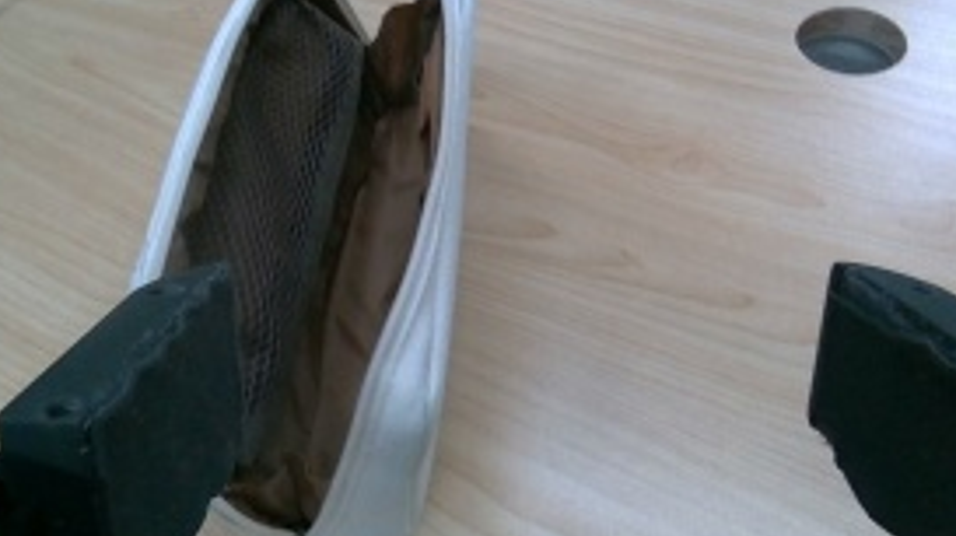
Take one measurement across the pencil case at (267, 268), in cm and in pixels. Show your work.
Physical size: about 8.0 cm
Edge pixels: (143, 257), (453, 285)
Size in the image = sqrt((453 - 143)^2 + (285 - 257)^2) = 311 px
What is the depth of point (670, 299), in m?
0.298
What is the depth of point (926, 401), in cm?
7.6
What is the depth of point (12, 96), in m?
0.428
